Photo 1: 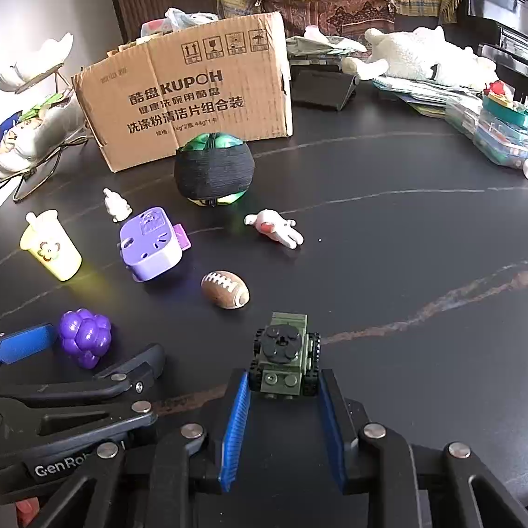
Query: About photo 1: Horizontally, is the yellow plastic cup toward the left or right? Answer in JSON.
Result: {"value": "left"}
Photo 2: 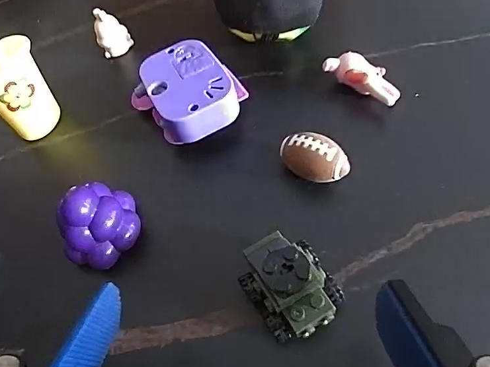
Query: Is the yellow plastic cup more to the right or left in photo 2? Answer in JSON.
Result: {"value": "left"}
